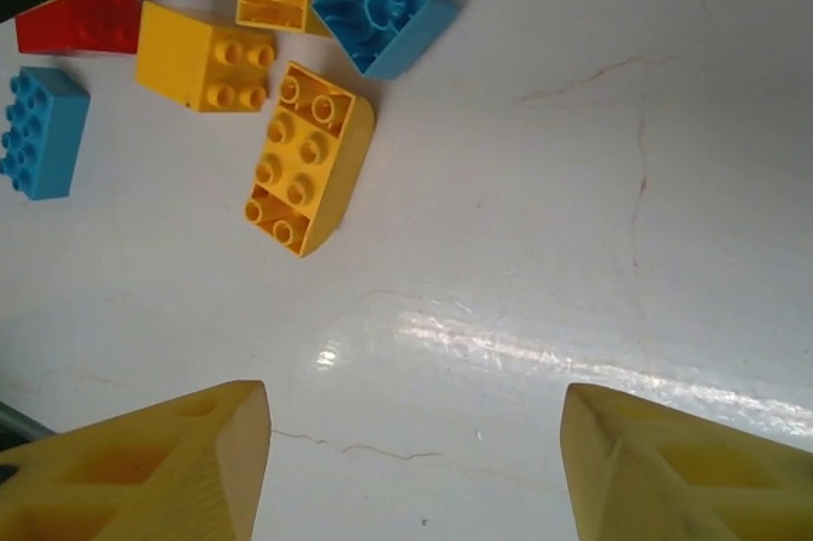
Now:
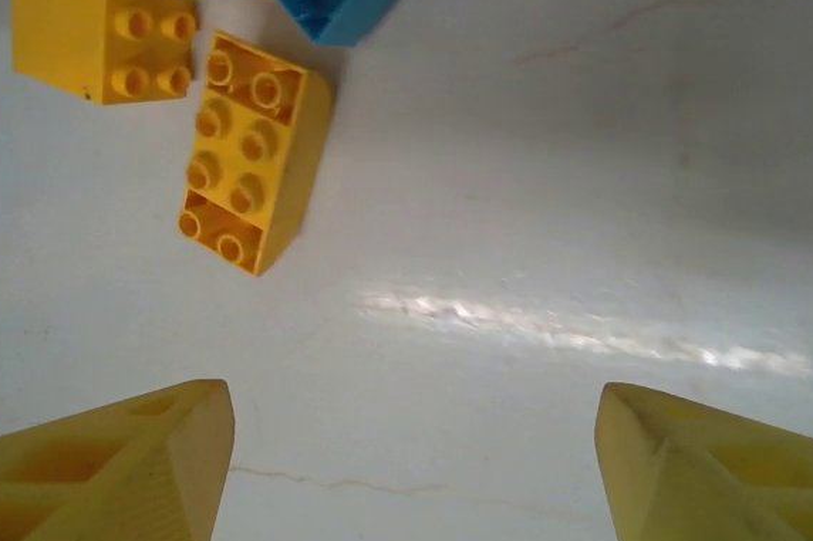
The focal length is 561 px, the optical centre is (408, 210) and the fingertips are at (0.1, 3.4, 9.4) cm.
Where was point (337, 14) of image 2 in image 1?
[381, 54]
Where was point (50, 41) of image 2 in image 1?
[166, 61]
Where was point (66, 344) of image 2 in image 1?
[139, 312]
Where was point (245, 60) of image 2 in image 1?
[309, 85]
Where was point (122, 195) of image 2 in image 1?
[202, 186]
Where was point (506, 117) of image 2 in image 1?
[507, 142]
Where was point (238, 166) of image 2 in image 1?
[295, 167]
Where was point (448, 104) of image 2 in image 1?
[463, 129]
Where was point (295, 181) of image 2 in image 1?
[339, 182]
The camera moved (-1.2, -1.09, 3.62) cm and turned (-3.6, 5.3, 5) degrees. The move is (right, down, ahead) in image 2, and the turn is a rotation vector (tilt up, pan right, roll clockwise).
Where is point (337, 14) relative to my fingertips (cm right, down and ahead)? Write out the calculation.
Same point in image 1: (381, 54)
Lens distortion: small
Without the rotation = (381, 54) rotated by (3.6, -5.3, -5) degrees = (312, 19)
Shift in x = 312 - 337 = -25 px
Pixels from centre = 312 - 408 = -96 px
Depth = (focal length · move right - pixels from centre · move ahead) / shift = (561 · (-1.2) - (-96) · 3.62) / (-25) = (-673.2 - (-347.52)) / (-25) = -325.68 / (-25) = 13.0 cm
Right of the camera = (x - centre x) · depth / focal length = (337 - 408) · 13.0 / 561 = -1.6 cm
Down from the camera = (y - centre y) · depth / focal length = (14 - 210) · 13.0 / 561 = -4.5 cm
From the fingertips = (right, down, depth) - fingertips = (-1.6, -4.5, 13.0) - (0.1, 3.4, 9.4) = (-1.7, -7.9, 3.6) cm
Would closing now pinch that exact spot? no
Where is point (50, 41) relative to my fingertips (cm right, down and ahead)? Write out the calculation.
Same point in image 1: (166, 61)
Lens distortion: small
Without the rotation = (166, 61) rotated by (3.6, -5.3, -5) degrees = (82, 40)
Shift in x = 82 - 50 = 32 px
Pixels from centre = 82 - 408 = -326 px
Depth = (focal length · move right - pixels from centre · move ahead) / shift = (561 · (-1.2) - (-326) · 3.62) / 32 = (-673.2 - (-1180.12)) / 32 = 506.92 / 32 = 15.8 cm
Right of the camera = (x - centre x) · depth / focal length = (50 - 408) · 15.8 / 561 = -10.1 cm
Down from the camera = (y - centre y) · depth / focal length = (41 - 210) · 15.8 / 561 = -4.8 cm
From the fingertips = (right, down, depth) - fingertips = (-10.1, -4.8, 15.8) - (0.1, 3.4, 9.4) = (-10.2, -8.2, 6.4) cm
Would closing now pinch that exact spot? no
